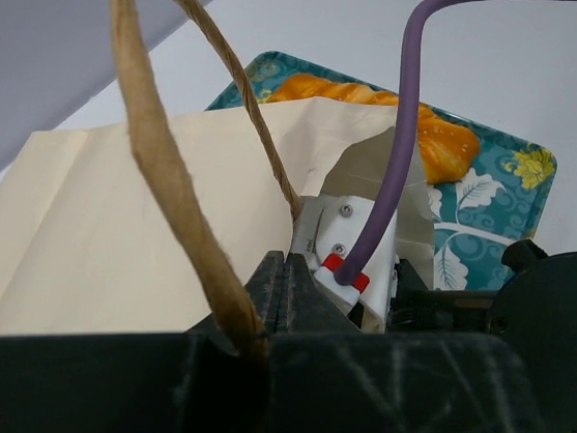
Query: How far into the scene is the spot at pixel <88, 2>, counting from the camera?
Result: 48 cm
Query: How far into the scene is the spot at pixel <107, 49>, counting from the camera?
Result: 53 cm
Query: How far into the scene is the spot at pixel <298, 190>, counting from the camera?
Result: 16 cm
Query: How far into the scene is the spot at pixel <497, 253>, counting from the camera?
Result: 38 cm
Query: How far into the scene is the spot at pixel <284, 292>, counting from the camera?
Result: 10 cm
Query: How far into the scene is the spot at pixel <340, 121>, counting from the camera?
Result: 19 cm
